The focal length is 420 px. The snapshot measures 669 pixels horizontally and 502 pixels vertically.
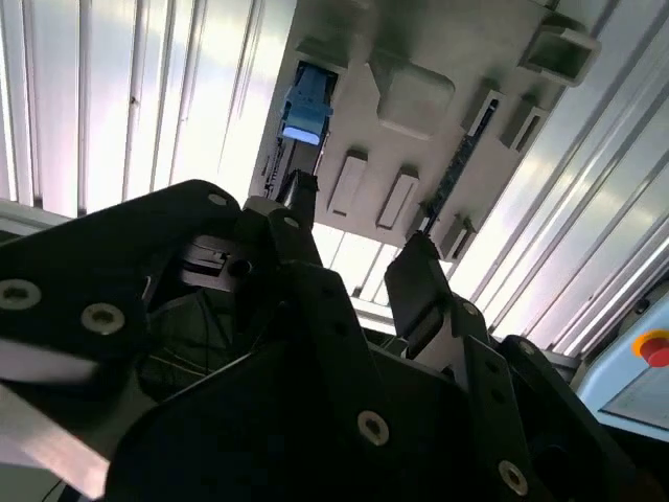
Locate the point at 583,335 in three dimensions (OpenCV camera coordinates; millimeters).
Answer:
(283, 97, 463)

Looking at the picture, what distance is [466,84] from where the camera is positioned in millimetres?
317

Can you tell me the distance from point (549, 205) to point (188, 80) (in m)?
0.332

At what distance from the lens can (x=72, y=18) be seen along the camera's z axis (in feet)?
1.002

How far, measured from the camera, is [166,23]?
1.005 ft

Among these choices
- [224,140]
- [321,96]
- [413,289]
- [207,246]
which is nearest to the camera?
[207,246]

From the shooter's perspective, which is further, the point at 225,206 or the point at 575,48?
the point at 575,48

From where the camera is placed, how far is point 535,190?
0.372 metres

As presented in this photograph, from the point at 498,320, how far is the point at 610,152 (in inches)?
7.89

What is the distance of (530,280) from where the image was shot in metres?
0.426

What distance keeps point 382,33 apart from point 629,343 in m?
0.382

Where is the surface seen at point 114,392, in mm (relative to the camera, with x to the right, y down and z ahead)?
(-33, 22, 62)

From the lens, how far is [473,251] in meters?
0.408

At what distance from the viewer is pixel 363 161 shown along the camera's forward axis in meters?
0.341

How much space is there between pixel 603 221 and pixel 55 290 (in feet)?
1.448

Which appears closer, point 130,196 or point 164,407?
point 164,407

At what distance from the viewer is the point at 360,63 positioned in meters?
0.311

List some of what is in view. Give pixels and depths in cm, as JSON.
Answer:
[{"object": "holder plate", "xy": [418, 94], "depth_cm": 18.9}]
